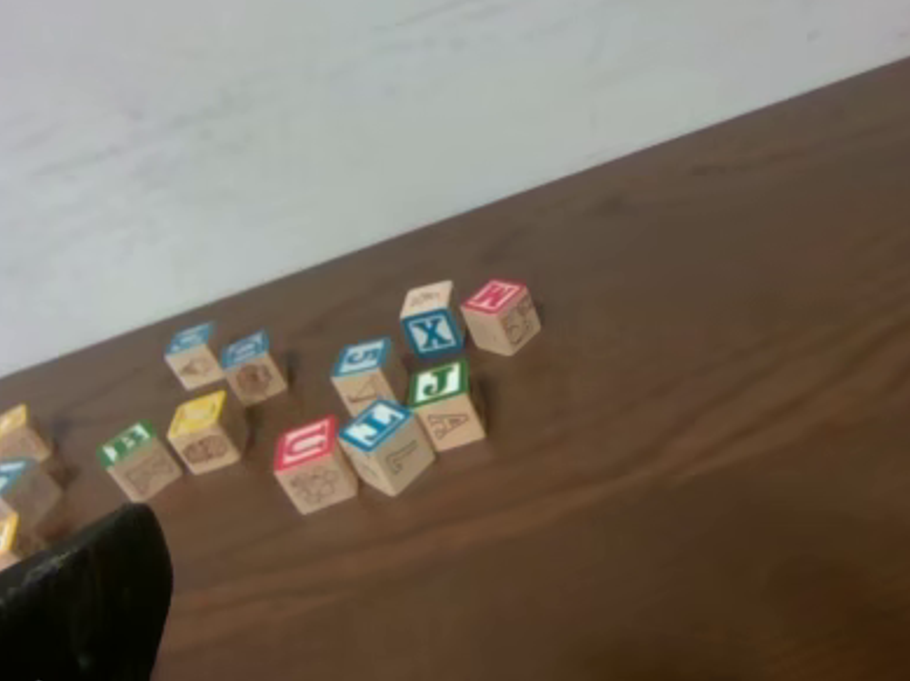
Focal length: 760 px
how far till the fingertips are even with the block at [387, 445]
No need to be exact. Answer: Still 22 cm.
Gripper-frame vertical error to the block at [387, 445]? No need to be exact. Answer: It's 14 cm down in the gripper's frame.
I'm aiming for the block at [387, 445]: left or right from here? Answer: I'm going with left.
